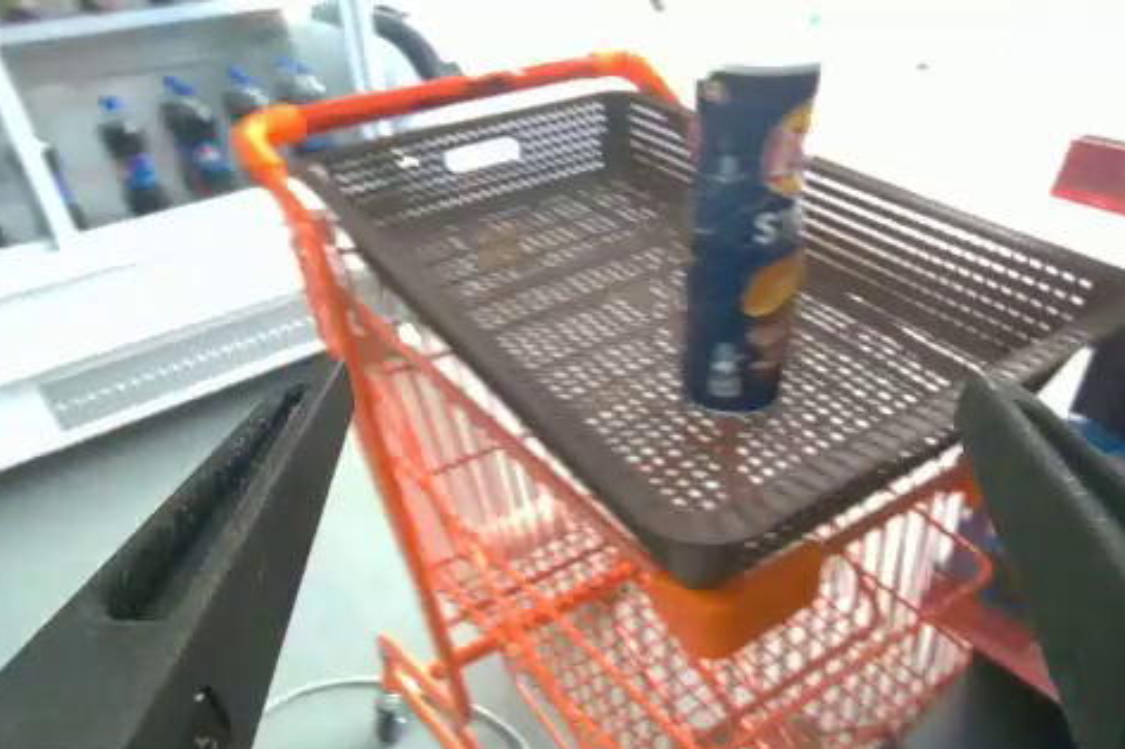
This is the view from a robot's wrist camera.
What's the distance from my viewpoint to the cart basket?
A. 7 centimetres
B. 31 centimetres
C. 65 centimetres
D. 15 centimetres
C

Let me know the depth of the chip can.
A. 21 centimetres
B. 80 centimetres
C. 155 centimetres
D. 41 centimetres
D

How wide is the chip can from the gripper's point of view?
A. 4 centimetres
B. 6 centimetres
B

